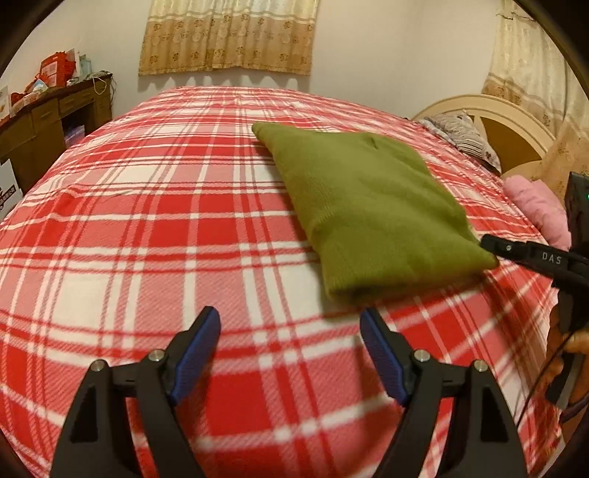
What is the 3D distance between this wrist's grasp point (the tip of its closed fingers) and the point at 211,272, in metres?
0.051

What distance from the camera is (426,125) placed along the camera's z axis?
3.701ft

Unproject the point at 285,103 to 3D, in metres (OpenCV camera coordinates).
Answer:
(-0.007, -0.475, 0.615)

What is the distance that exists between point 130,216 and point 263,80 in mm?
1995

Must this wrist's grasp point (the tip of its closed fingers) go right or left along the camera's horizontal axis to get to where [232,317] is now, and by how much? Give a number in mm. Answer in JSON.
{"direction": "left", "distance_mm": 30}

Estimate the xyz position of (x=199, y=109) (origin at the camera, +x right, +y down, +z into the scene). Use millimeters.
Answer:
(-220, -356, 455)

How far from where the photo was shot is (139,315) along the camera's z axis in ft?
0.335

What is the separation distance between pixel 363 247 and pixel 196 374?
0.344ft

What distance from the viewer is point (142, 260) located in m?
0.127

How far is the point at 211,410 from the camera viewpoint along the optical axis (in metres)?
0.079

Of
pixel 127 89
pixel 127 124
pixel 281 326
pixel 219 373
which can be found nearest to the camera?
pixel 219 373

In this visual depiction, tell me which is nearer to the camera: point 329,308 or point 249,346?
point 249,346

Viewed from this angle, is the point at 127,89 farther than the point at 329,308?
Yes

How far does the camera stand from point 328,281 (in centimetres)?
12.2

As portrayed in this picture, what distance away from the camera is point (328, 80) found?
1.600 m

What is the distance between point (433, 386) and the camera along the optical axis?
48mm

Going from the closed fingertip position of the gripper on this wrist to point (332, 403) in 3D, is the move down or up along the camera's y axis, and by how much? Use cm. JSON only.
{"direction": "down", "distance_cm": 4.0}

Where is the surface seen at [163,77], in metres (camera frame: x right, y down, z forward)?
(-1.046, -1.468, 1.270)

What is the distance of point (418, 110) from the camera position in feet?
4.861

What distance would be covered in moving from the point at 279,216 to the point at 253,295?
0.080 meters

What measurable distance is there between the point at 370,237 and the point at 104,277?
17.0 cm

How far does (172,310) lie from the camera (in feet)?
0.361

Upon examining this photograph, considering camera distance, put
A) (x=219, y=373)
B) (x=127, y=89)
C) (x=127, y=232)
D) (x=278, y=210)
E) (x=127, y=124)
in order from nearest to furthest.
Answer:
(x=219, y=373)
(x=127, y=232)
(x=278, y=210)
(x=127, y=124)
(x=127, y=89)

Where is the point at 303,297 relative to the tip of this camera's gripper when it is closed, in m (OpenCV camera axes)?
(0.010, -0.007, 0.003)

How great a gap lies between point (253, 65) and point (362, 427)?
81.96 inches

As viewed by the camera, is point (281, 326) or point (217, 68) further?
point (217, 68)

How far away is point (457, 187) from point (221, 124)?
20.42 inches
